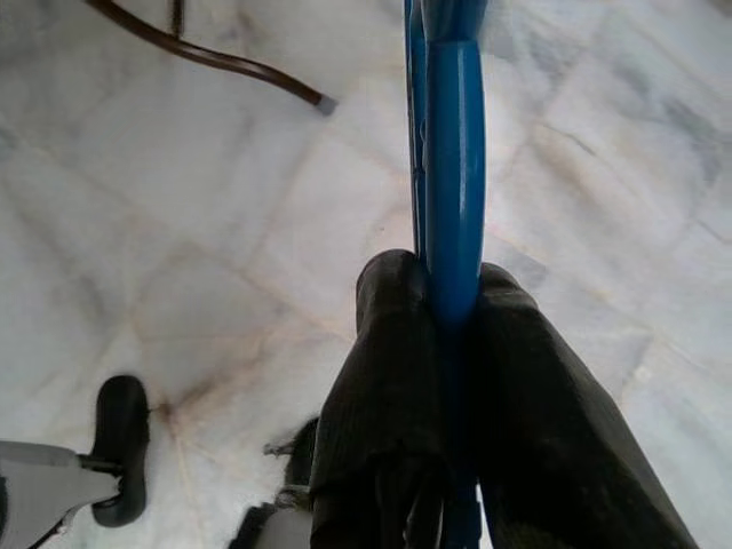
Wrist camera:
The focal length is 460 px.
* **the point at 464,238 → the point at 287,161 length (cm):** 65.3
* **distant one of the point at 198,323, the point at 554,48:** point at 554,48
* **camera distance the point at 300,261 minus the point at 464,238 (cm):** 59.5
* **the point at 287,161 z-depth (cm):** 69.1
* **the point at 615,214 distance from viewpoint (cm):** 70.9
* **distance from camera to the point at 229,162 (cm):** 68.9
